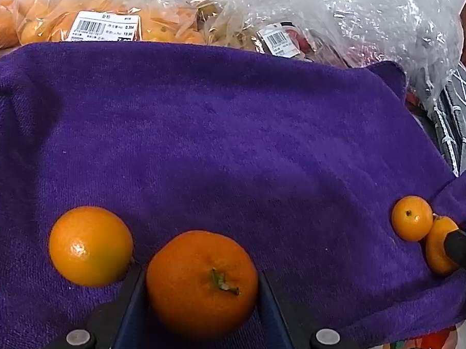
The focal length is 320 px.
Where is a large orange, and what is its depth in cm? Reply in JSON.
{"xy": [202, 280], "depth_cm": 10.1}
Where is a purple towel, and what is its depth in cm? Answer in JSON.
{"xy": [293, 159], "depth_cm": 20.8}
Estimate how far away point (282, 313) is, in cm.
8.5
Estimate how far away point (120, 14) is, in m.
0.227
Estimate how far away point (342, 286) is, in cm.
15.7
